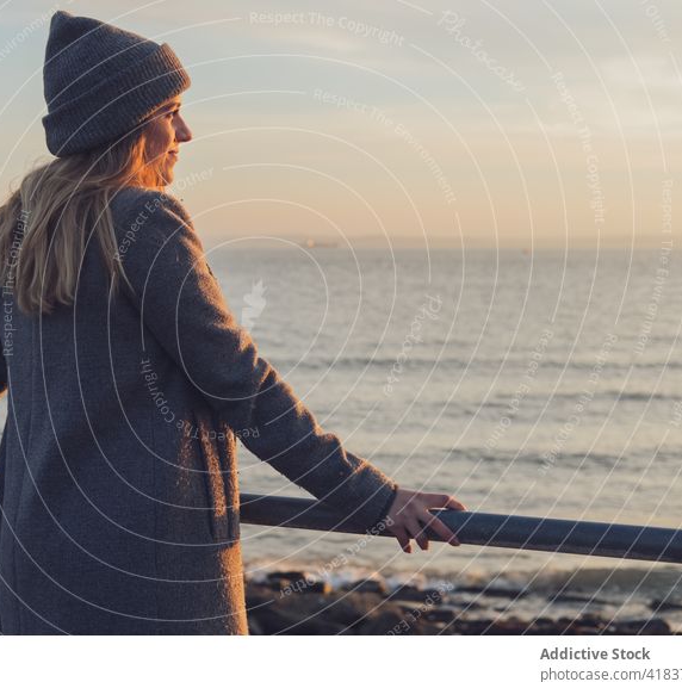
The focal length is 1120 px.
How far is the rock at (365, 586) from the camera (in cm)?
1001.6
